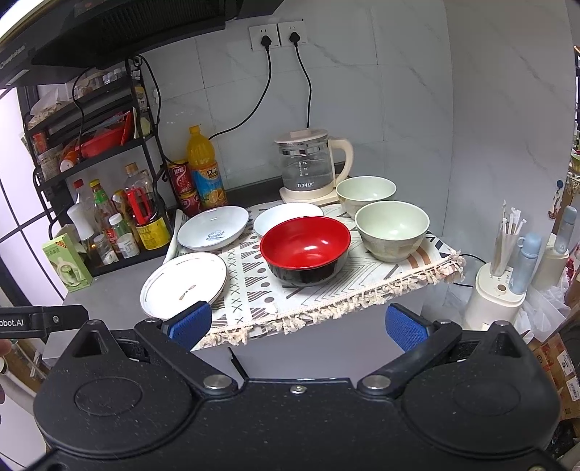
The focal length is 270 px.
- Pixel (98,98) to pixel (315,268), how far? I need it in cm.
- 68.0 cm
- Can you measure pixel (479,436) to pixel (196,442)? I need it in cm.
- 5.3 cm
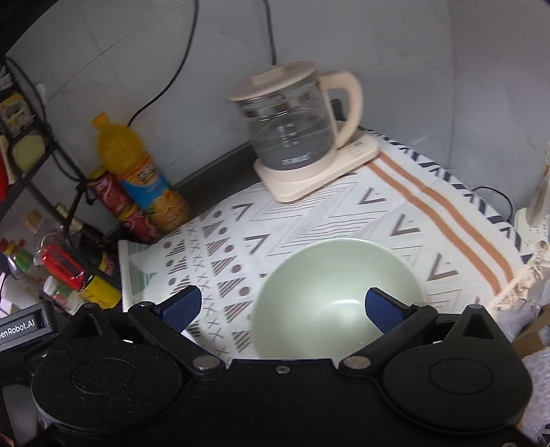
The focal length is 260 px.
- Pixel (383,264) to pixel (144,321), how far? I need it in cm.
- 20.6 cm
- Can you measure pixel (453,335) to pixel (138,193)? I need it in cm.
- 47.8 cm
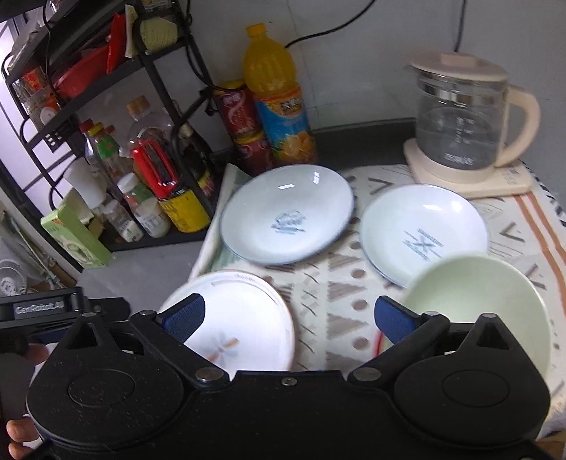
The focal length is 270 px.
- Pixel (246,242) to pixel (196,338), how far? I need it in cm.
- 15.8 cm
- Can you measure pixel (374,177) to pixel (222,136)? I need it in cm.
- 29.9 cm
